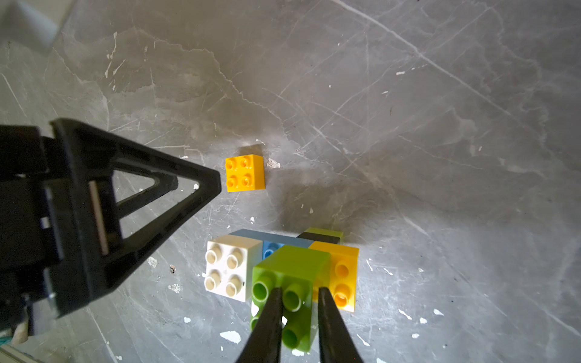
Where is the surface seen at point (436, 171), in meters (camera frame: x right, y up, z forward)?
(0.100, 0.007, 0.147)

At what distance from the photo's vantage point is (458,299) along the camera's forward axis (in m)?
0.145

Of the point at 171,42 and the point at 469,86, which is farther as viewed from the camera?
the point at 171,42

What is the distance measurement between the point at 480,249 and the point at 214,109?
9.78 inches

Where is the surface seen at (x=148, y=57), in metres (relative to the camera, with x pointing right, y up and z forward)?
(-0.173, 0.135, 0.234)

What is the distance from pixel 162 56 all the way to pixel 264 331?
0.278 metres

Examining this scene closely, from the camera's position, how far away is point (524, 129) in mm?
132

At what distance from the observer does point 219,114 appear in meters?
0.205

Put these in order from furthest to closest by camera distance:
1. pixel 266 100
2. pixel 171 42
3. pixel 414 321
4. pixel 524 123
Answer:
pixel 171 42 > pixel 266 100 > pixel 414 321 > pixel 524 123

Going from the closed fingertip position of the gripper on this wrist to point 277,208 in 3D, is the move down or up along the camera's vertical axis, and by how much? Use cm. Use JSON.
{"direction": "up", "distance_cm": 2.8}

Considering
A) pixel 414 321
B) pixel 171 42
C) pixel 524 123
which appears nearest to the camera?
pixel 524 123

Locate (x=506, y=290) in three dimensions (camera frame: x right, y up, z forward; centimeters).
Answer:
(14.0, -6.8, 13.6)

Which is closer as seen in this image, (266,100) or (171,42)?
(266,100)

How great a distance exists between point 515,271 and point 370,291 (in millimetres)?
95

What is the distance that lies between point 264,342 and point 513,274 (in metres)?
0.170

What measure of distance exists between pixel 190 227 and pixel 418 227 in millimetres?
218

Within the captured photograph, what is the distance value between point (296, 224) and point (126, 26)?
0.984 ft

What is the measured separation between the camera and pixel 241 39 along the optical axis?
19.5 cm

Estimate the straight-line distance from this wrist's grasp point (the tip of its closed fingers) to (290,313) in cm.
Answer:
1.1

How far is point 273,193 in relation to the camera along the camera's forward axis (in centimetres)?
18.8

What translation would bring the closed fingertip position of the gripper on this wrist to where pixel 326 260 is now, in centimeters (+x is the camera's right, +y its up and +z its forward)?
(1.4, 1.3, 0.8)

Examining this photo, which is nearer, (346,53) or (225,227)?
(346,53)

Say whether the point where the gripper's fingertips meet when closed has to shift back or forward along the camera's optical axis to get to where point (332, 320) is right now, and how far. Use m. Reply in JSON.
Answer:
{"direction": "back", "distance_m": 0.023}

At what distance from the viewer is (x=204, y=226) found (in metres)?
0.214

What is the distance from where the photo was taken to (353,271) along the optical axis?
0.113m

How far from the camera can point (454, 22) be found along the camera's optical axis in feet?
0.466

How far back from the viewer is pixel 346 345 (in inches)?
2.45
